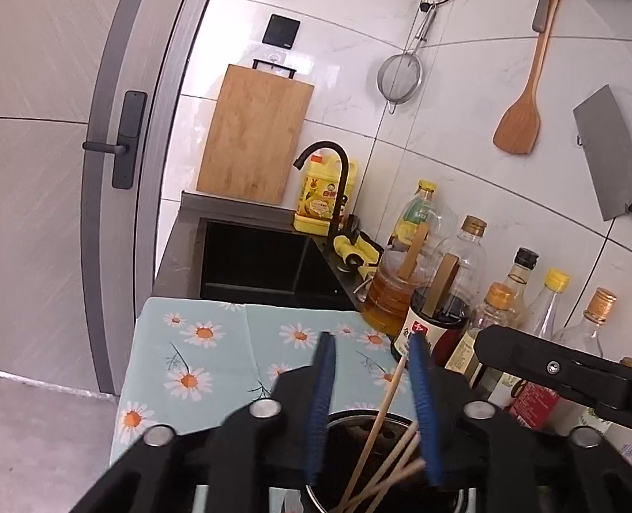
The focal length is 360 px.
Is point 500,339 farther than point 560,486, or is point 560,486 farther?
point 500,339

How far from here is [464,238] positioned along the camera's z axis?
1.616 ft

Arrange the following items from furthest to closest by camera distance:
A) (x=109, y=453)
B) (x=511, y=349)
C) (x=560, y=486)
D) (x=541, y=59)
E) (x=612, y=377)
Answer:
(x=109, y=453) > (x=541, y=59) > (x=511, y=349) > (x=612, y=377) > (x=560, y=486)

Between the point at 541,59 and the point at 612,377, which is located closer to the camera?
the point at 612,377

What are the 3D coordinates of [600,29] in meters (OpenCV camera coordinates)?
(0.417, -0.358, 0.329)

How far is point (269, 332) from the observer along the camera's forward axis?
556 mm

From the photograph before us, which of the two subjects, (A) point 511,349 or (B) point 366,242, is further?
(B) point 366,242

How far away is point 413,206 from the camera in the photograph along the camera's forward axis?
0.685m

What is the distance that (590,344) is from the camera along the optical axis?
31.8 cm

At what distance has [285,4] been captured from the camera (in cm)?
80.5

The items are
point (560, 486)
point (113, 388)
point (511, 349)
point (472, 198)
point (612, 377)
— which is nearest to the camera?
point (560, 486)

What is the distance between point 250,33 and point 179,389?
2.864 ft

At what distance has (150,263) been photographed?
1055 mm

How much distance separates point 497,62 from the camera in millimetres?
559

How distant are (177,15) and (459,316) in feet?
3.302

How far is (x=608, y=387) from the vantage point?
0.081 m

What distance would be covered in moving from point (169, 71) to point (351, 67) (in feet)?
1.708

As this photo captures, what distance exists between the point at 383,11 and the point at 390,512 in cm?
113.0

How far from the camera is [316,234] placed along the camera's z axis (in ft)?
3.387

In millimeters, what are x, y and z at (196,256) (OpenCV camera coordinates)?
(-257, 0, 738)

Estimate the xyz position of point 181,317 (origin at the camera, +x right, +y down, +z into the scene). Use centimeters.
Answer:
(-21.4, 9.4, 52.8)

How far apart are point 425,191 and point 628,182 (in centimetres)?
41.1

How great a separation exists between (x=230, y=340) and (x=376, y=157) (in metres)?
0.733
